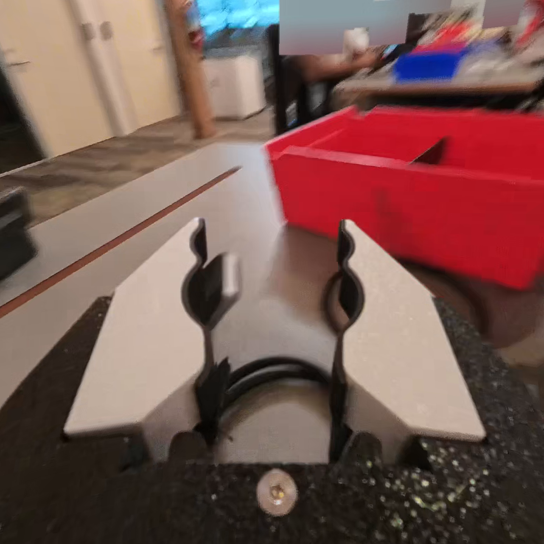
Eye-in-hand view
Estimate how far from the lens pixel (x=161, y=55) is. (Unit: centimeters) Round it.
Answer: Approx. 455 cm
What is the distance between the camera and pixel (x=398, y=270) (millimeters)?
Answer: Approx. 102 mm
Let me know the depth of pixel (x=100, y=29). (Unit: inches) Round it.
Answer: Approx. 146 in
